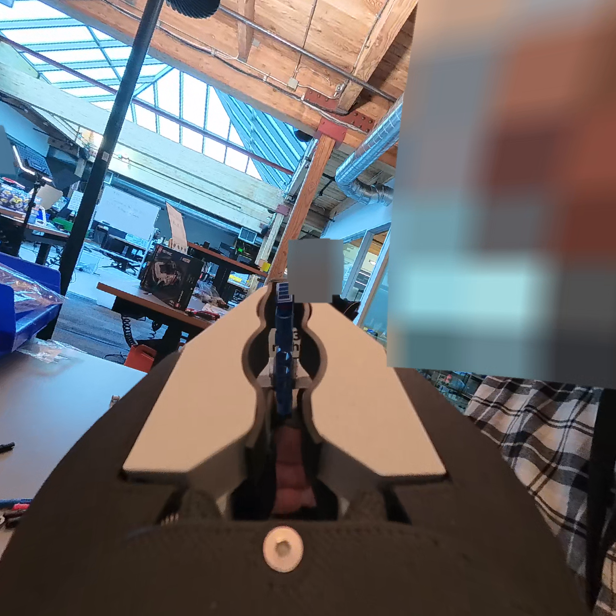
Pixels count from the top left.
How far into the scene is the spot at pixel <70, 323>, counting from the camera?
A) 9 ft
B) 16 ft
A)
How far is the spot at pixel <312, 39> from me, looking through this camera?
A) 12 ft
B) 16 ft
A)
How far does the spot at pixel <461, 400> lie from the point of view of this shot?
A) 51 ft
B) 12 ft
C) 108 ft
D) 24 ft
B)
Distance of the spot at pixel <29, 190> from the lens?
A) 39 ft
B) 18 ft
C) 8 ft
C)
